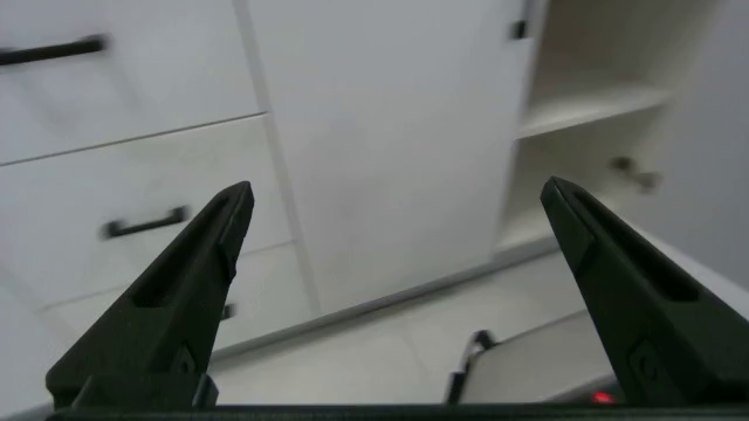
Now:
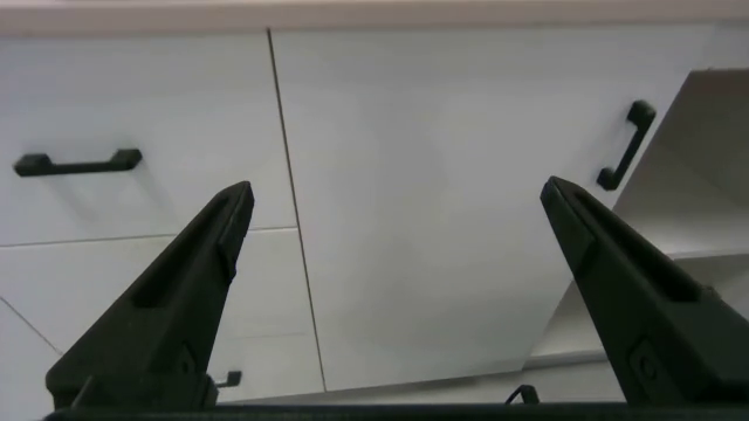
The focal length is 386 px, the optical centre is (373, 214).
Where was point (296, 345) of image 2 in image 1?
[282, 260]
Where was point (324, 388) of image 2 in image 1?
[316, 314]
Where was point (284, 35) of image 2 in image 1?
out of view
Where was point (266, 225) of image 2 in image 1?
[238, 114]
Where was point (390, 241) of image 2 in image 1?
[350, 120]
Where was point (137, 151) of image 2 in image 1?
[104, 36]
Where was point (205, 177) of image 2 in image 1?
[172, 62]
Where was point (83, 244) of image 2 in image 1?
[56, 161]
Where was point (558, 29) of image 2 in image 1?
out of view
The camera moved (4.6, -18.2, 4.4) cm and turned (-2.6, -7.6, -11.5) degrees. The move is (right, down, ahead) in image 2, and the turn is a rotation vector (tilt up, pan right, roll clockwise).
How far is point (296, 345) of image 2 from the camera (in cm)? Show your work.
Match in image 1: (282, 260)
Lens distortion: small
With the camera's turn undone = (282, 260) rotated by (2.6, 7.6, 11.5) degrees = (329, 228)
Shift in y = 228 - 345 = -117 px
Pixels from centre = 228 - 214 = 14 px
Depth = (focal length * move down - pixels from centre * move ahead) / shift = (386 * (-18.2) - 14 * 4.4) / (-117) = (-7025.2 - 61.6) / (-117) = -7086.8 / (-117) = 60.6 cm
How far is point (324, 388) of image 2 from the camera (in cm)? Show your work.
Match in image 1: (316, 314)
Lens distortion: small
With the camera's turn undone = (316, 314) rotated by (2.6, 7.6, 11.5) degrees = (351, 286)
Shift in y = 286 - 388 = -102 px
Pixels from centre = 286 - 214 = 72 px
Depth = (focal length * move down - pixels from centre * move ahead) / shift = (386 * (-18.2) - 72 * 4.4) / (-102) = (-7025.2 - 316.8) / (-102) = -7342 / (-102) = 72.0 cm
